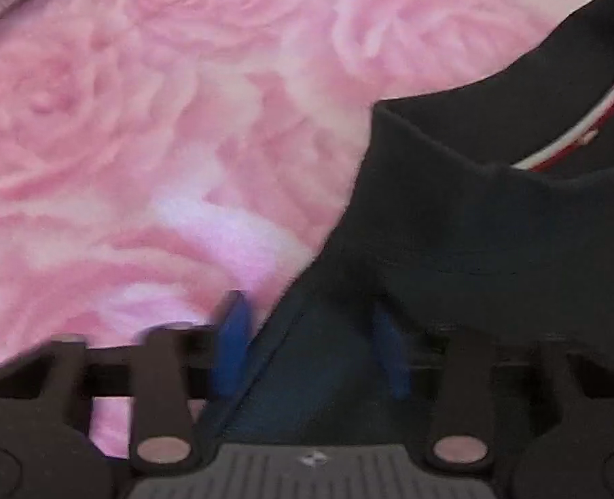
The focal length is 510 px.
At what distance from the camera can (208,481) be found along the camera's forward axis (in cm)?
5.8

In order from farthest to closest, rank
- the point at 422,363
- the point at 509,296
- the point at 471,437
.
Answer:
1. the point at 509,296
2. the point at 422,363
3. the point at 471,437

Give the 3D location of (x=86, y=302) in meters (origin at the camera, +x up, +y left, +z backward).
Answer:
(-0.018, 0.070, -0.151)

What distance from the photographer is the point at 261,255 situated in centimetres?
16.0

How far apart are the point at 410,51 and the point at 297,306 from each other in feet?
0.37

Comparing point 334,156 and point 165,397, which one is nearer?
point 165,397

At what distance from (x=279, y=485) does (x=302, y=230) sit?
11.1 cm

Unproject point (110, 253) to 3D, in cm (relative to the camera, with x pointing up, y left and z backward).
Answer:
(-0.2, 6.4, -15.7)

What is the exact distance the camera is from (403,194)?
0.15 m

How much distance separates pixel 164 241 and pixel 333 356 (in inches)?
2.56

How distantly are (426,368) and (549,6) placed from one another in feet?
0.65

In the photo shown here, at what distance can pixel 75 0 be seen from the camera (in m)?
0.19

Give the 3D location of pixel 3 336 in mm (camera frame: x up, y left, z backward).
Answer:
(-31, 99, -143)

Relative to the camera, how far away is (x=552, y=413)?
0.07 m

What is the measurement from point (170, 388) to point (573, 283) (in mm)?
128

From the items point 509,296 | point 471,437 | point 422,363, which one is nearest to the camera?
point 471,437

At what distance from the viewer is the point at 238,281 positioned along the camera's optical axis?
0.514ft

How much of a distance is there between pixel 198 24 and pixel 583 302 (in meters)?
0.18

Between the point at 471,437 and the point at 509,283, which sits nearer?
the point at 471,437

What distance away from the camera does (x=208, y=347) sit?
102 mm

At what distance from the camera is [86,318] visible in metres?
0.15

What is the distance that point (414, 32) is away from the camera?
0.19 metres

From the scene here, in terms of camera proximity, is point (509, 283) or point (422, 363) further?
point (509, 283)
